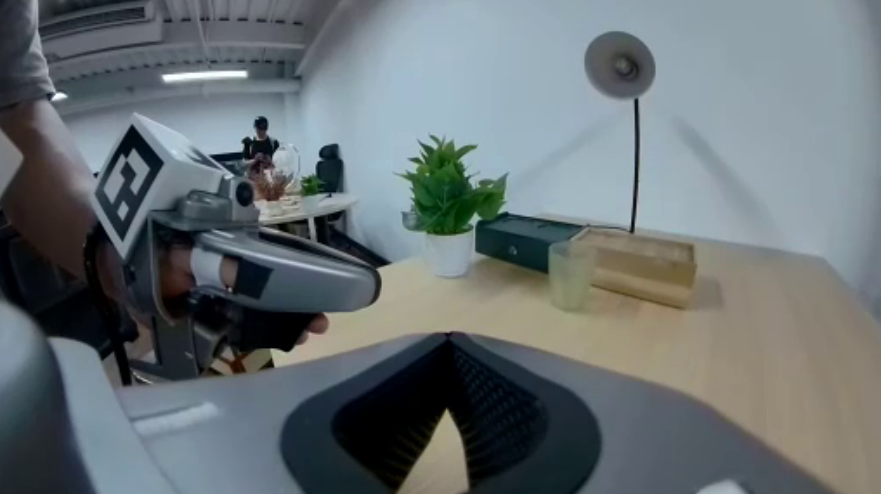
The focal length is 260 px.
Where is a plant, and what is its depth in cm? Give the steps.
Pixel: (446, 198)
Edges: (441, 139), (469, 223)
Size in the image = √((469 - 441)² + (223 - 139)²) = 89 px
Physical size ≈ 17.4 cm
Distance from the camera = focal length · physical size / size in the image = 260 · 17.4 / 89 = 50.8 cm
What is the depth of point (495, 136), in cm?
113.0
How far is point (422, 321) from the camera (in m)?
0.381
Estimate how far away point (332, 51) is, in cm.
244.1
